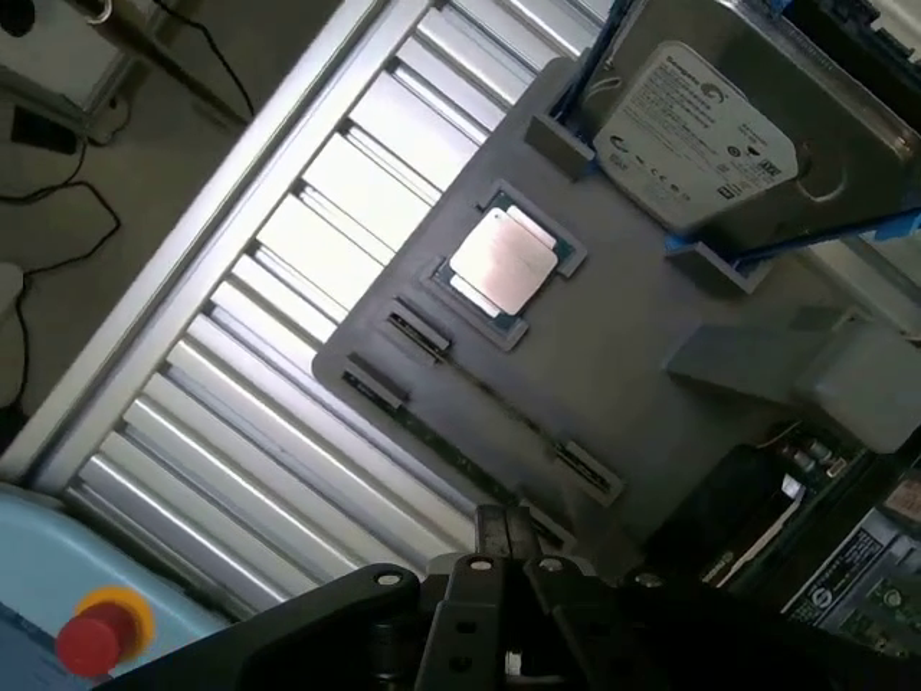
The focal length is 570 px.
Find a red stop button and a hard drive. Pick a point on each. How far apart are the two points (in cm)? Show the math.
Red stop button: at (101, 634), depth ≈ 24.8 cm
Hard drive: at (698, 121), depth ≈ 18.9 cm
Difference in the image plane ≈ 31.3 cm
Depth difference = 24.8 - 18.9 = 5.9 cm
Distance = sqrt(difference in the image plane^2 + depth difference^2) = sqrt(31.3^2 + 5.9^2) = 31.9 cm
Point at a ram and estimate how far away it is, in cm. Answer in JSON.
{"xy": [497, 402], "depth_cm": 29.2}
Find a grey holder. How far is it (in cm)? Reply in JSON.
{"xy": [605, 362], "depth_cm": 29.1}
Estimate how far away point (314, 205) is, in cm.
29.8
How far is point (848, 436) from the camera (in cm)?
16.2
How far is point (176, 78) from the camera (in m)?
0.47
